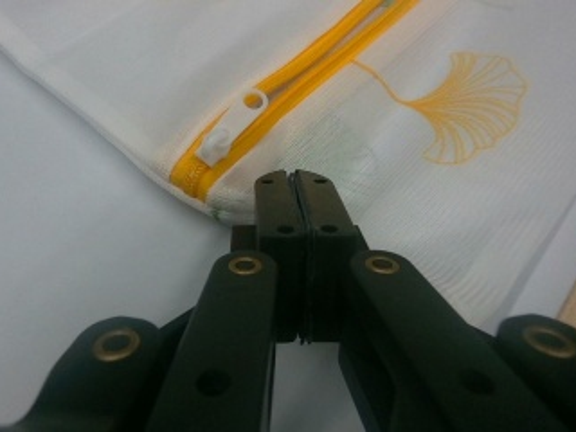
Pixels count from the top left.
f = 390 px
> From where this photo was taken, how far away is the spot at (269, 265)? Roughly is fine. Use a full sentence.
Measured from the camera, the spot at (269, 265) is 3 inches away.
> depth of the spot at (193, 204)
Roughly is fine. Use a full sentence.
The camera sees the spot at (193, 204) at a depth of 4 inches.
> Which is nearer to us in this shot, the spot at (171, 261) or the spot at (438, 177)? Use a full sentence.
Between the spot at (171, 261) and the spot at (438, 177), the one closer to the camera is the spot at (171, 261).
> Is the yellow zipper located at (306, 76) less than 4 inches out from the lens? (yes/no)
no
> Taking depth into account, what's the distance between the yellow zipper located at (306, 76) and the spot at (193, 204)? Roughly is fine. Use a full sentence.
As the crow flies, the yellow zipper located at (306, 76) to the spot at (193, 204) is 3 inches.
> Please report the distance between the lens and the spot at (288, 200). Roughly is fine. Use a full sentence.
Relative to the camera, the spot at (288, 200) sits at a depth of 4 inches.
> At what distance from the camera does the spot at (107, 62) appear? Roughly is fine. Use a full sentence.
The camera is separated from the spot at (107, 62) by 6 inches.
